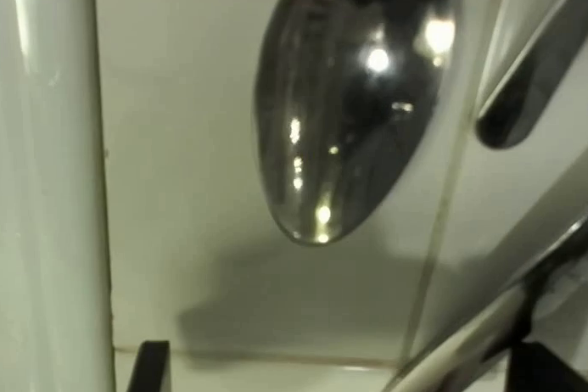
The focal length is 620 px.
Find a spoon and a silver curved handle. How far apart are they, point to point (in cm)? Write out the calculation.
Spoon: at (355, 103), depth ≈ 10.9 cm
Silver curved handle: at (440, 375), depth ≈ 15.8 cm
Difference in the image plane ≈ 6.3 cm
Depth difference = 15.8 - 10.9 = 4.9 cm
Total distance = √(difference in the image plane² + depth difference²) = √(6.3² + 4.9²) = 8.0 cm
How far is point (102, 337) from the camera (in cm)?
17.2
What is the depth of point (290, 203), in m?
0.120
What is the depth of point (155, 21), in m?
0.126
